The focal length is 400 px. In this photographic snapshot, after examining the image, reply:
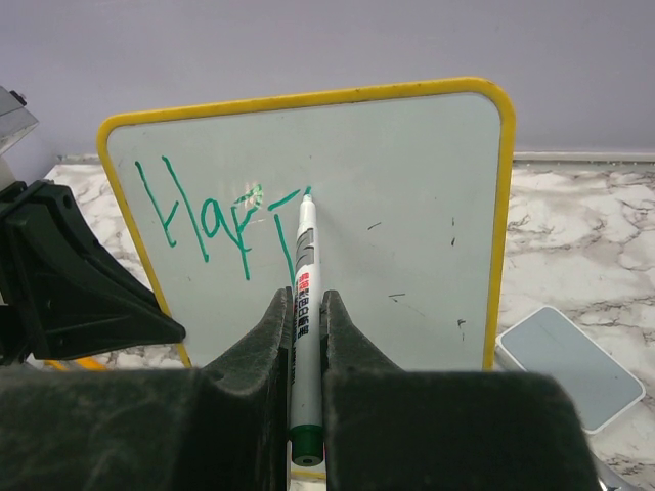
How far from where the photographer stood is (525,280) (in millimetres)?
429

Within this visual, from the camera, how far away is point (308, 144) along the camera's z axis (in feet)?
0.635

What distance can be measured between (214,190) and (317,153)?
0.061 m

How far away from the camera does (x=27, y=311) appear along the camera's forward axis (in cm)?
22.6

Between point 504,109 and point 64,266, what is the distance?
242mm

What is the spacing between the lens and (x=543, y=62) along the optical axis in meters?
0.459

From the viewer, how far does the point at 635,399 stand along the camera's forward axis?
321mm

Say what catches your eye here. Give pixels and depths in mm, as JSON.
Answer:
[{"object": "white eraser", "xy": [568, 366], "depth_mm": 345}, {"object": "white marker", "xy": [305, 257], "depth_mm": 161}]

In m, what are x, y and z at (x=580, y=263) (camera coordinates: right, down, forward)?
(0.270, 0.016, 0.428)

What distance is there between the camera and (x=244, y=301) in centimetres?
25.1

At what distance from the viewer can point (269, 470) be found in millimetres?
74

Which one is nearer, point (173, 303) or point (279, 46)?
point (173, 303)

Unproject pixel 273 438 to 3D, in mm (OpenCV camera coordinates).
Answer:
(-11, 37, 79)

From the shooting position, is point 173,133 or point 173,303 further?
point 173,303

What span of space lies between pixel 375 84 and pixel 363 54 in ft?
0.139

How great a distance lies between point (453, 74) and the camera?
0.495 metres

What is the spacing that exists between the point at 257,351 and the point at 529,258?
0.425m

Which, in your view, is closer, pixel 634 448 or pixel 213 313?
pixel 213 313
